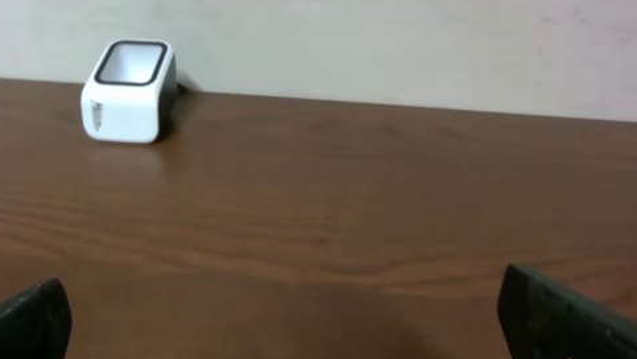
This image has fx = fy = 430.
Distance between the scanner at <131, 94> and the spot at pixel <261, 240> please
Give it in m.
It comes to 0.225 m.
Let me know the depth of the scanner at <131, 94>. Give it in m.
Its depth is about 0.437 m.
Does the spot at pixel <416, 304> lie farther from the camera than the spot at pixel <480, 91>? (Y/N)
N
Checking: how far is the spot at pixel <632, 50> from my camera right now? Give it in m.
It's roughly 0.563 m from the lens.
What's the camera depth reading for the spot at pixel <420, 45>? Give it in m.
I'd say 0.563 m.
